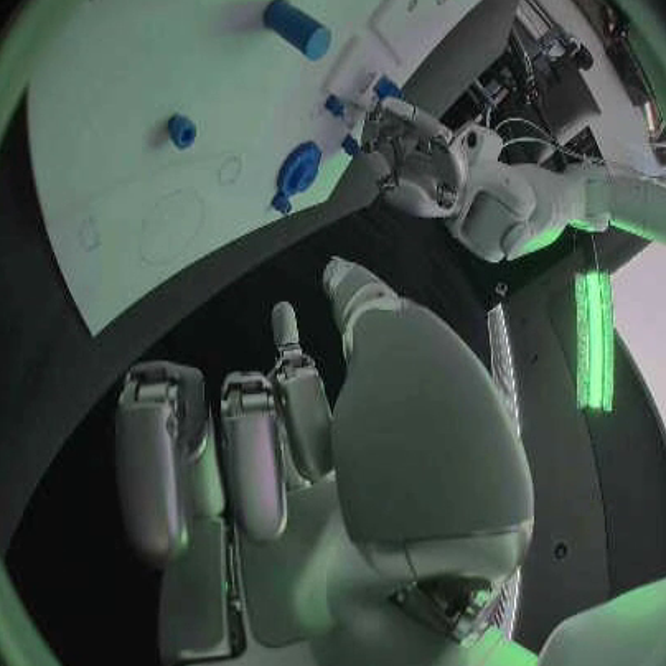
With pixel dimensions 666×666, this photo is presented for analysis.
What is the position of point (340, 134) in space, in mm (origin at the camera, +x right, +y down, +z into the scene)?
(7, -213, 254)

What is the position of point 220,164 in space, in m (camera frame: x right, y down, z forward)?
(-0.092, -0.110, 0.149)

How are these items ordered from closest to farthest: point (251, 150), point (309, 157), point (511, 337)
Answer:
point (251, 150) → point (309, 157) → point (511, 337)

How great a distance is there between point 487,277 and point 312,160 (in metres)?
2.614

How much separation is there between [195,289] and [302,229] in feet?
0.835

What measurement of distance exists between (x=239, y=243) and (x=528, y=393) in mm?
1947

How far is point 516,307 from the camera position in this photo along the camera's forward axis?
185.0cm

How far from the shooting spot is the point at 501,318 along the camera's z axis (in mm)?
1933

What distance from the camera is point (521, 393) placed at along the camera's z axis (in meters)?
1.313

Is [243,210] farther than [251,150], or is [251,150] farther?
[243,210]

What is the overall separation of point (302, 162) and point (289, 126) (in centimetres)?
4.6

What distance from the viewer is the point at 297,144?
0.210 meters

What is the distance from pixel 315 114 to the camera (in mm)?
190

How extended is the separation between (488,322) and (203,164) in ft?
8.794

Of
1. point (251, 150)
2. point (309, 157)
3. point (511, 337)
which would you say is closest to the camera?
point (251, 150)

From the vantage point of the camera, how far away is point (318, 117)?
19.9cm

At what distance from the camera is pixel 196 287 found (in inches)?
10.27

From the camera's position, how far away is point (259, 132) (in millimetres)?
157

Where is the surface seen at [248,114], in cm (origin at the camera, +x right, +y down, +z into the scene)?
(-6.5, -13.2, 13.2)

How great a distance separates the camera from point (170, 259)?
0.573 feet

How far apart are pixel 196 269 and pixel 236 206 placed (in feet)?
0.259

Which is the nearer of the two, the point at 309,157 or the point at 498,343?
the point at 309,157
